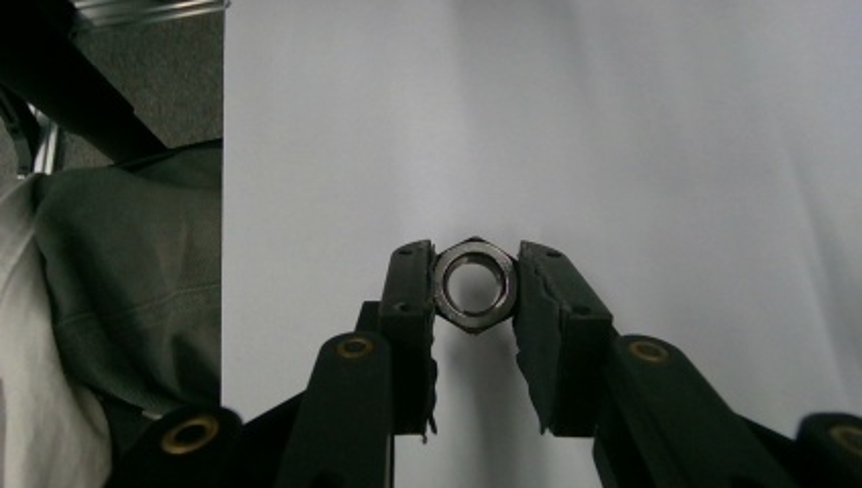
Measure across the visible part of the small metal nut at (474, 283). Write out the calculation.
Actual size ≈ 1.9 cm
Opposite edges: (456, 246), (495, 324)
Apparent size = √((495 - 456)² + (324 - 246)²) = 87 px
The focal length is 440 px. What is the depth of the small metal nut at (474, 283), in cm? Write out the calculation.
Depth = focal length × actual size / apparent size = 440 × 1.9 / 87 = 9.6 cm
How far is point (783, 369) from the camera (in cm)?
11.2
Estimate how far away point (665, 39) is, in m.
0.14
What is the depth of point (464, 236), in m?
0.13
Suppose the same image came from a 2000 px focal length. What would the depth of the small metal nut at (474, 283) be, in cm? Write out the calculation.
Depth = focal length × actual size / apparent size = 2000 × 1.9 / 87 = 43.7 cm
